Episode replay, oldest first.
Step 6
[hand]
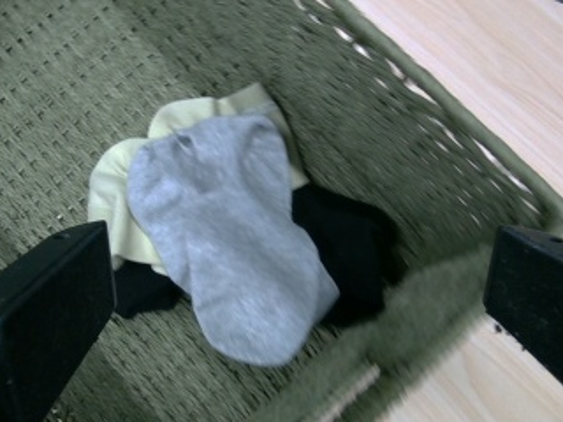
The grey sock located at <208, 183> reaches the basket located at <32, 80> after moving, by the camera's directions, 14.1 centimeters to the left, 8.2 centimeters up and 6.6 centimeters forward.
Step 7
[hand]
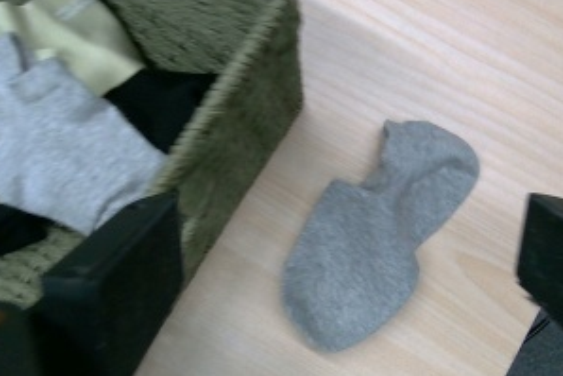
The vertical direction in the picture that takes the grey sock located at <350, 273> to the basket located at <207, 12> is up.
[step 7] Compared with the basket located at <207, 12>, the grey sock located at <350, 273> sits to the right in the photo.
